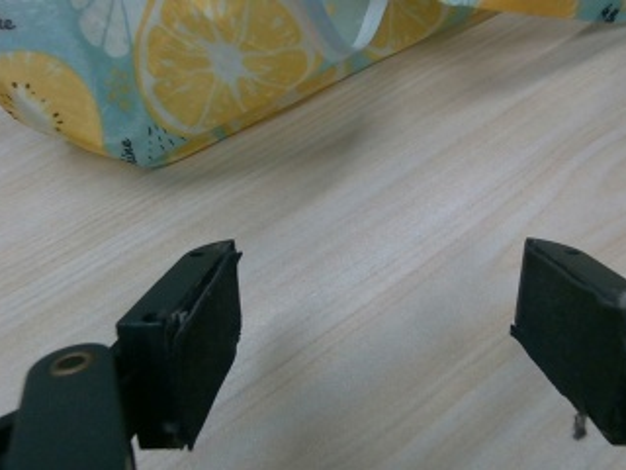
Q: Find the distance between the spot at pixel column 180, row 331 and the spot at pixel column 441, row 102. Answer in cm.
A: Just about 13.0 centimeters.
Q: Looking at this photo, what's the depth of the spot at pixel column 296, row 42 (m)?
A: About 0.127 meters from the camera.
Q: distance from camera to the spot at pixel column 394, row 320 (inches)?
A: Roughly 4.9 inches.
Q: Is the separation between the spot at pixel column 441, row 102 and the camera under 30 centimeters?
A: yes
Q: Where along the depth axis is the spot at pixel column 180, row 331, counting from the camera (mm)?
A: Estimated at 69 millimeters.
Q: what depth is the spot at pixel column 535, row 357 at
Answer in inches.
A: 3.5 inches or so.
